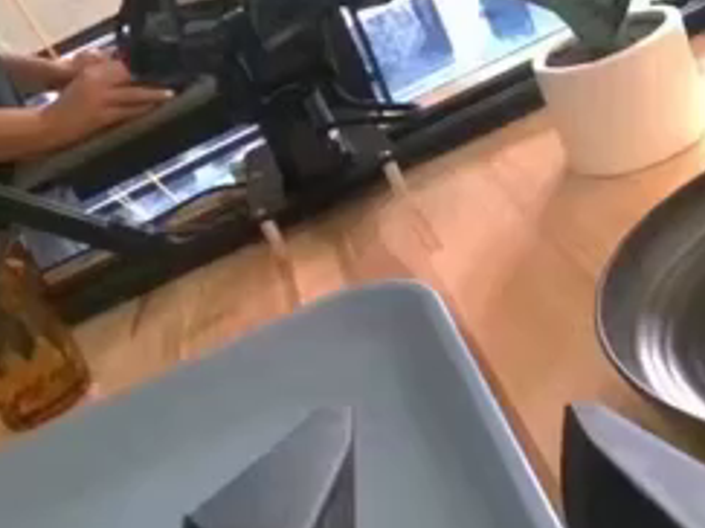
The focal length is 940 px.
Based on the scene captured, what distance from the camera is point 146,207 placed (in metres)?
0.907

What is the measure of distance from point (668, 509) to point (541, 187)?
562mm

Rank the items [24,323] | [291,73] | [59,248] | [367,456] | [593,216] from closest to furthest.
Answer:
[367,456]
[593,216]
[24,323]
[291,73]
[59,248]

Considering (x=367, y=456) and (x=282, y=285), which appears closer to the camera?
(x=367, y=456)

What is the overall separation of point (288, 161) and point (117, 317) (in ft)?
0.605

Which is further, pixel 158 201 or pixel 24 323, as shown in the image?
pixel 158 201

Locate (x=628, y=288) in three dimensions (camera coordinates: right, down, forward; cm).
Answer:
(12.4, 1.1, 41.8)

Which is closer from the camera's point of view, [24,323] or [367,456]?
[367,456]

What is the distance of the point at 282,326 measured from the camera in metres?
0.554

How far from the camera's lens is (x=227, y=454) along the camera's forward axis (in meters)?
0.500

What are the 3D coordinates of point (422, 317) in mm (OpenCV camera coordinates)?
(38, 29, 505)

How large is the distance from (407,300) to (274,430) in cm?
10.2

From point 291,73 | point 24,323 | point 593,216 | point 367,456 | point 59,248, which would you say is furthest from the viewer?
point 59,248

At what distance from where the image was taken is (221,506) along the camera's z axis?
0.078 m

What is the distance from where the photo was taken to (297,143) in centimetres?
75.2

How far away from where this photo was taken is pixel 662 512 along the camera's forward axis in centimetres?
7.6

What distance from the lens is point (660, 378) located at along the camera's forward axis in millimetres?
368

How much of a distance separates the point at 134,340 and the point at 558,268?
0.328 meters

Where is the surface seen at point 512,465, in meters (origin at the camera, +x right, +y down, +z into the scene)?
(0.061, 0.077, 0.355)

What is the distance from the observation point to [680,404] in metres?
0.325

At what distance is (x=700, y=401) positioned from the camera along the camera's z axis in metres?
0.360

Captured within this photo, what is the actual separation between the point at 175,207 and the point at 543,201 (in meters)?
0.377

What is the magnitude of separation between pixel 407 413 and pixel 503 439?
9.1 cm
